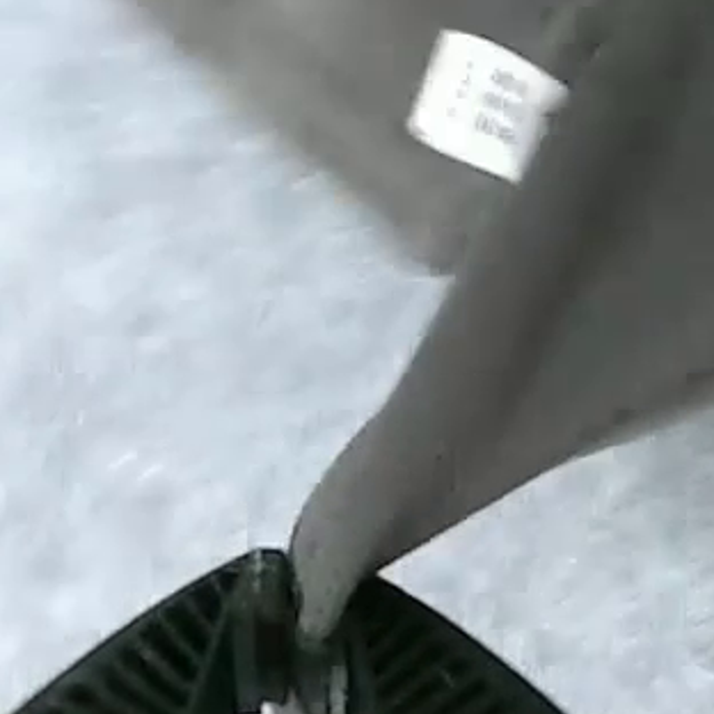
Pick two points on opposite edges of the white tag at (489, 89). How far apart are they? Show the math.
Physical size: about 2.3 cm
Endpoints: (455, 159), (509, 51)
Size in pixels = sqrt((509 - 455)^2 + (159 - 51)^2) = 121 px
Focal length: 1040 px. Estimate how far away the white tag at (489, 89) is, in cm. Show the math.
Distance from the camera = focal length * physical size / size in pixels = 1040 * 2.3 / 121 = 19.8 cm
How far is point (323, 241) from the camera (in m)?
0.223
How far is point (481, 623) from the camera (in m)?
0.233
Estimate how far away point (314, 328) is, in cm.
22.7
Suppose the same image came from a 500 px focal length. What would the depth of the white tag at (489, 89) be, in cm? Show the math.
Distance from the camera = focal length * physical size / size in pixels = 500 * 2.3 / 121 = 9.5 cm
